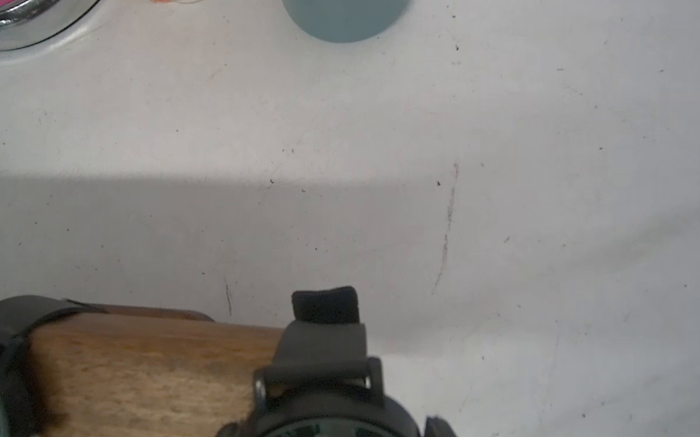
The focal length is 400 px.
(1) Estimate how far from the lens the spot at pixel (291, 436) is. A rough figure will do.
Solution: 8 cm
(2) What is the distance between the camera and the spot at pixel (59, 420)? A rough figure will do.
Solution: 11 cm
(3) Figure out whether the spot at pixel (52, 423) or the spot at pixel (272, 89) is nearer the camera.
Solution: the spot at pixel (52, 423)
(4) From where the camera stands, is the spot at pixel (201, 400) or the spot at pixel (277, 89) closer?
Solution: the spot at pixel (201, 400)
(5) How far into the scene is the spot at pixel (680, 346), counting from the camera? A rough figure will do.
Solution: 18 cm
